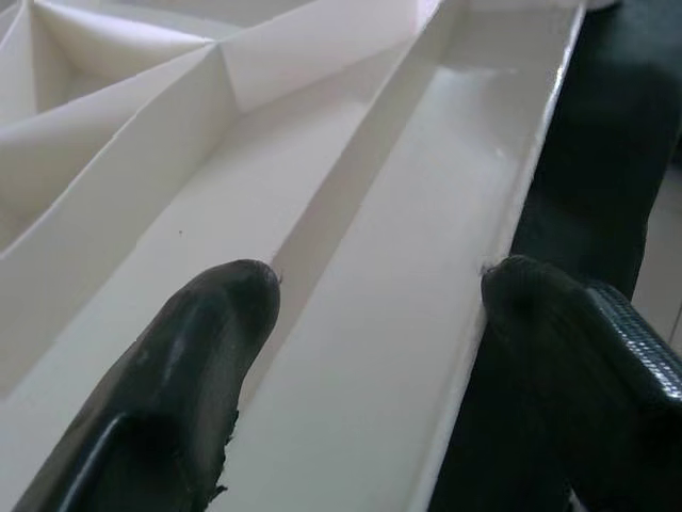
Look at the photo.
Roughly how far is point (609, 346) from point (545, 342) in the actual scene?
I'd say 1.4 cm.
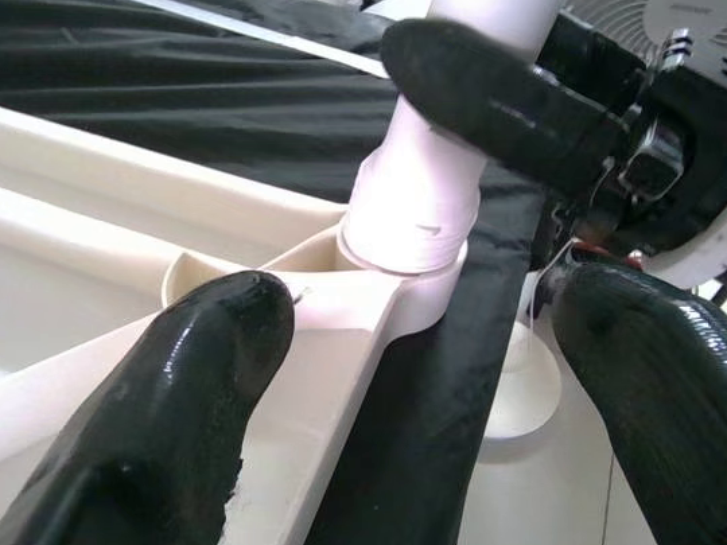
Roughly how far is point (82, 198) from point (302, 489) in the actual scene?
I'd say 20.8 cm.
